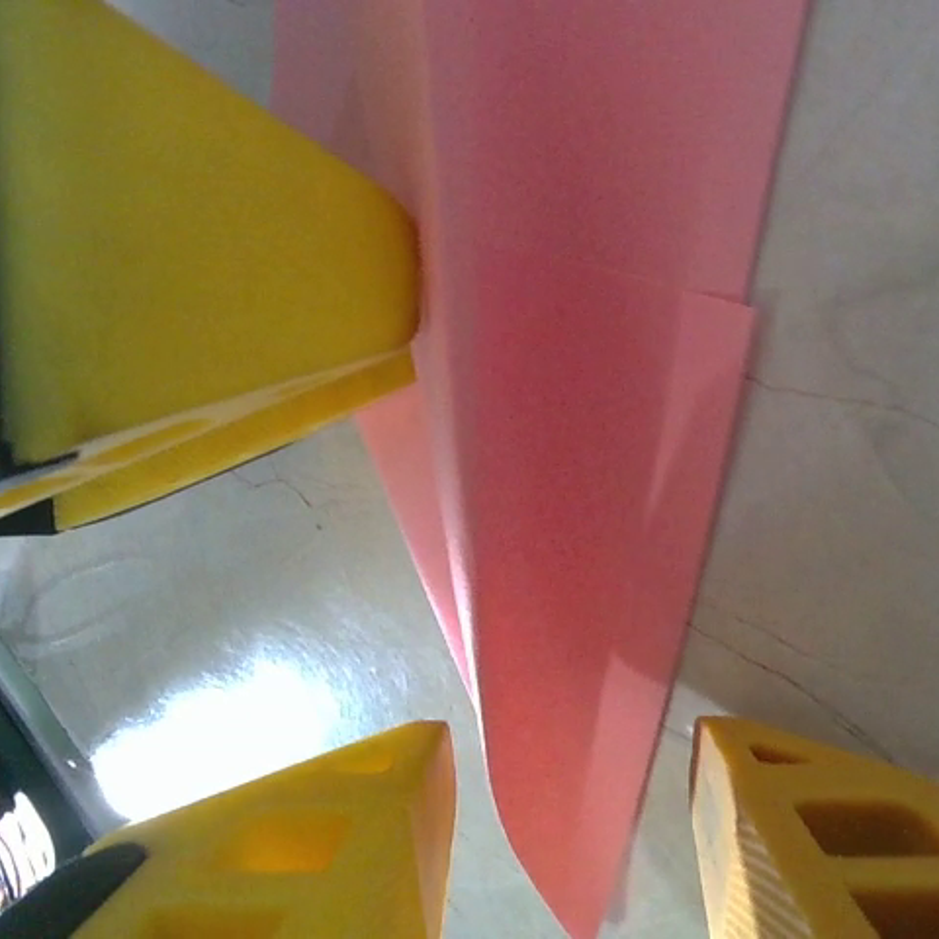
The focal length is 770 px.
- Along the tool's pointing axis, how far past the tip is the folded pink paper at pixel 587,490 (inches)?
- 0.9 inches
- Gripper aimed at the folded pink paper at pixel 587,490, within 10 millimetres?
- no
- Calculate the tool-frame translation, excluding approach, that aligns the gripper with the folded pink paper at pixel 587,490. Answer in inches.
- right by 0.1 inches, up by 1.0 inches
